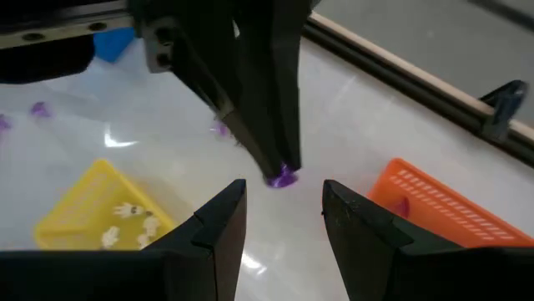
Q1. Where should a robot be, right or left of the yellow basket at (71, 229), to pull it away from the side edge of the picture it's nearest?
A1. Right

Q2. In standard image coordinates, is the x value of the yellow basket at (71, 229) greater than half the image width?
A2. No

